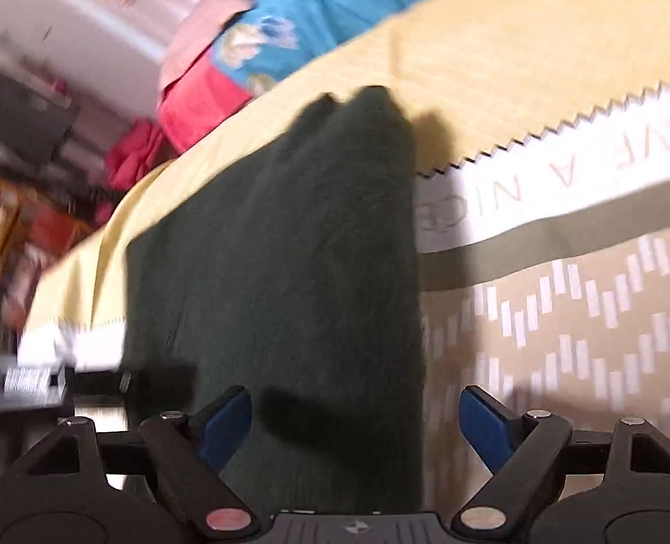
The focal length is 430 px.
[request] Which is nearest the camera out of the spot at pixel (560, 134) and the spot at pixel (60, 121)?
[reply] the spot at pixel (560, 134)
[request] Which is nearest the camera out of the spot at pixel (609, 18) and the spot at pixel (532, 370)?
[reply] the spot at pixel (532, 370)
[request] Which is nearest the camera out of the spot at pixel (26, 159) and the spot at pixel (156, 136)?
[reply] the spot at pixel (26, 159)
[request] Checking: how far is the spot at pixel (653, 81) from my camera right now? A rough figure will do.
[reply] 15 cm
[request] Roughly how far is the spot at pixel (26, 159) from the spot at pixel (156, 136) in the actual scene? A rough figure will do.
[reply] 68 cm
